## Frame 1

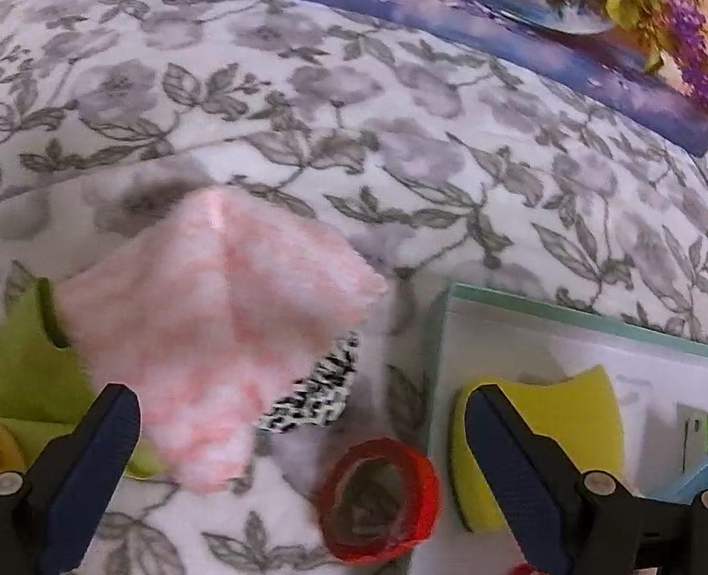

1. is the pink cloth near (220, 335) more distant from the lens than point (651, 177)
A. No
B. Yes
A
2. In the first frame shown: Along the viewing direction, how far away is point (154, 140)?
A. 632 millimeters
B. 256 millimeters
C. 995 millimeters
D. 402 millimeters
B
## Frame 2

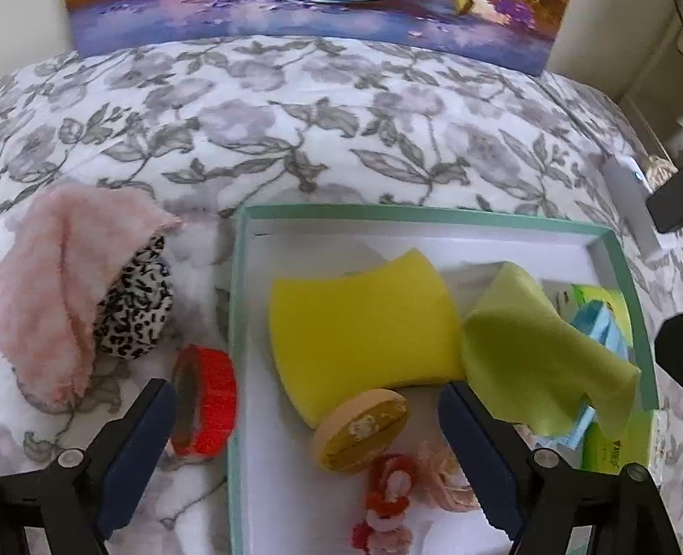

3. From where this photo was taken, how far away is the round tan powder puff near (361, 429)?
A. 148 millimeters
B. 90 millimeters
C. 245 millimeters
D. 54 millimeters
A
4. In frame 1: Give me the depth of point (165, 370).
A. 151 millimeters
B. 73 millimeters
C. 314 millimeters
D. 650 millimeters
A
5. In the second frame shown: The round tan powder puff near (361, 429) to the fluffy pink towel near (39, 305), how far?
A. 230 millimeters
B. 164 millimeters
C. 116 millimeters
B
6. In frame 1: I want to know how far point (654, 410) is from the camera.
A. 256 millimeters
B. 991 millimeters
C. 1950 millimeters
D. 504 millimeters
A
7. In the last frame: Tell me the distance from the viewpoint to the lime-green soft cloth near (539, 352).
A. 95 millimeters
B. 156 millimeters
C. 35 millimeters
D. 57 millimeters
B
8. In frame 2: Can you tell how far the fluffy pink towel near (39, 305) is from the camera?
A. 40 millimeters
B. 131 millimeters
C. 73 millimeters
B
